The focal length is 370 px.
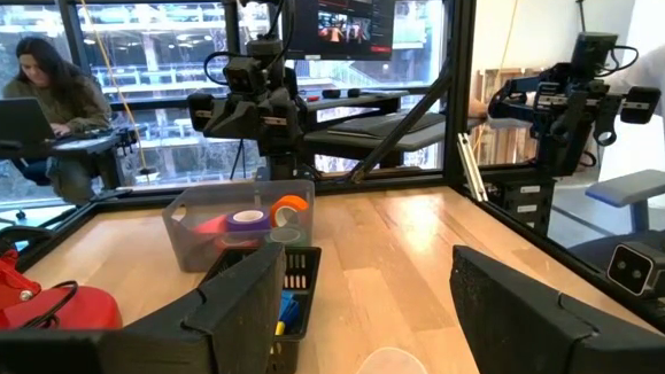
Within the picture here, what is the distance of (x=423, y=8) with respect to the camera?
298.8 centimetres

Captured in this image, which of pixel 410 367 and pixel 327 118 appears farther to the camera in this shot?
pixel 327 118

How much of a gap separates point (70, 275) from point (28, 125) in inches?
75.37

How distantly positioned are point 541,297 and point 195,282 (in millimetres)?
457

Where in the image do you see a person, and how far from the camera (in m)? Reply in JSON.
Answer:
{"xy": [47, 88], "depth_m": 2.231}

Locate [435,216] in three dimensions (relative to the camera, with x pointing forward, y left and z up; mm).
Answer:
(647, -180, -51)

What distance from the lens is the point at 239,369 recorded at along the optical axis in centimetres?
7.1

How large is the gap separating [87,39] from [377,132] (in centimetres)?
323.8

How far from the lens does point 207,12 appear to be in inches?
127.09

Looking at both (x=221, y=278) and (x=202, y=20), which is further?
(x=202, y=20)

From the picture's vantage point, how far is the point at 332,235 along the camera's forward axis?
0.583 meters

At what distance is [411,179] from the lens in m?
0.798

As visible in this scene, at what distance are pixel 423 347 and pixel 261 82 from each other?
44.0 centimetres

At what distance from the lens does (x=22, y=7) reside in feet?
9.727

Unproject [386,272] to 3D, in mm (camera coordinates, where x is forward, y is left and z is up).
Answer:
(470, -68, -109)

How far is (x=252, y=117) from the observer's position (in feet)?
1.848

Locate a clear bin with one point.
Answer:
(185, 228)

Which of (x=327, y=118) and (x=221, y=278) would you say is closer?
(x=221, y=278)

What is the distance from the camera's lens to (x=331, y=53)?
130.4cm
